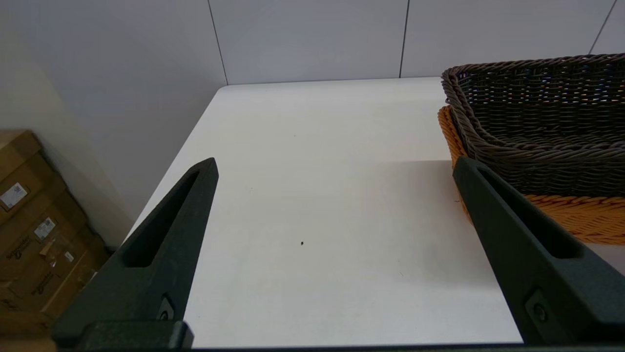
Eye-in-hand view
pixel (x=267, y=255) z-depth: 35.7 centimetres.
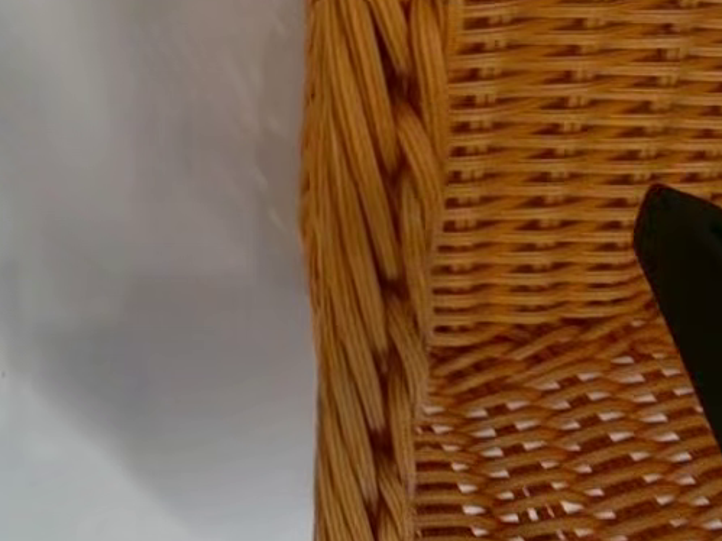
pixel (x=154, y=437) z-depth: 22.8 centimetres.
